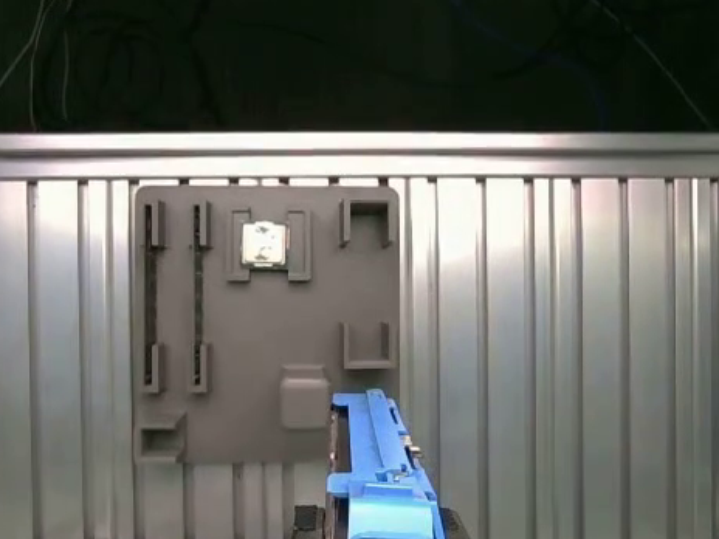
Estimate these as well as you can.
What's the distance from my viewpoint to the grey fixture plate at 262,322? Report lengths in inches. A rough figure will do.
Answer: 19 in.
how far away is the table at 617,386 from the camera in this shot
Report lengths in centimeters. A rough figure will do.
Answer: Estimated at 51 cm.
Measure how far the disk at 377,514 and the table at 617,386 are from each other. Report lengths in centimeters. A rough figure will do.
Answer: Around 44 cm.
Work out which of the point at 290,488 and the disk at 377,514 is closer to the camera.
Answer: The disk at 377,514 is in front.
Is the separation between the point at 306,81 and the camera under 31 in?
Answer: no
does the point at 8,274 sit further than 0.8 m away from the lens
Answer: no
